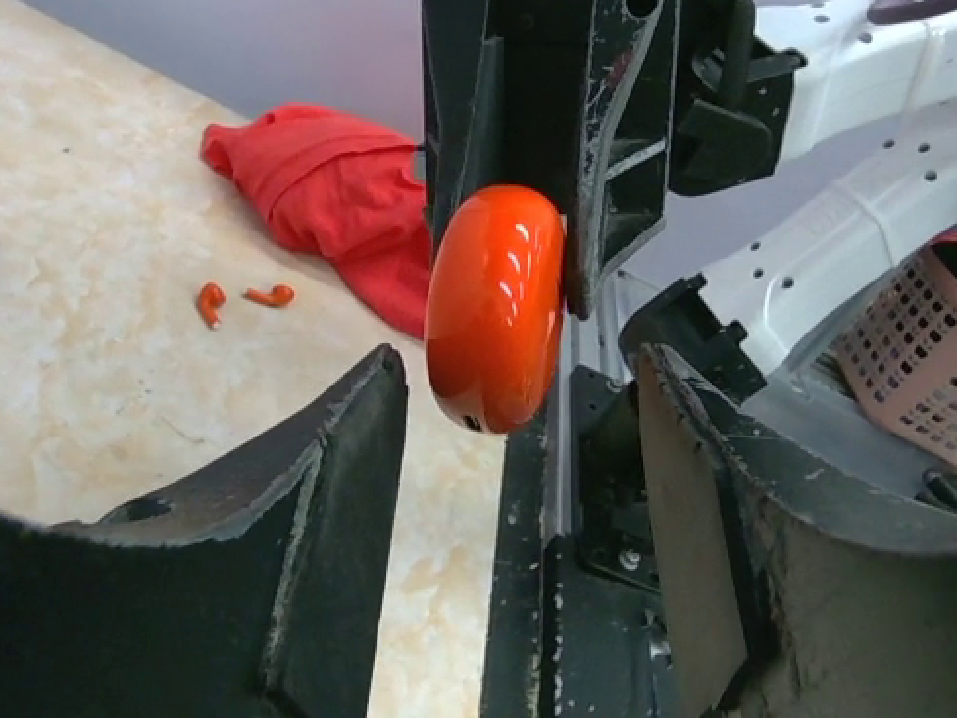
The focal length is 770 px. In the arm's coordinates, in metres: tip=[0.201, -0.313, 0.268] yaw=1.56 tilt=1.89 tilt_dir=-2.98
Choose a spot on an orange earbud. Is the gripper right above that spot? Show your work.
Orange earbud: pixel (497, 301)
Spot straight below the gripper: (522, 362)
Offset right in the picture ≈ -0.013 m
Offset up in the picture ≈ -0.009 m (as if seen from straight overhead; perspective puts the point's pixel above the landing spot)
Picture right, in the arm's axes = (cos(yaw), sin(yaw)) = (cos(1.56), sin(1.56)) = (0.011, 1.000)
Picture up, in the arm's axes = (-sin(yaw), cos(yaw)) = (-1.000, 0.011)
Move = offset right × picture right + offset up × picture up = -0.013 × (0.011, 1.000) + (-0.009) × (-1.000, 0.011) = (0.009, -0.013) m
Target = tip + move = (0.201, -0.313) + (0.009, -0.013) = (0.210, -0.326) m
Distance to move = √(0.009² + (-0.013)²) = 0.016 m
Lined up (within 0.02 m)? 0.016 < 0.02, so yes
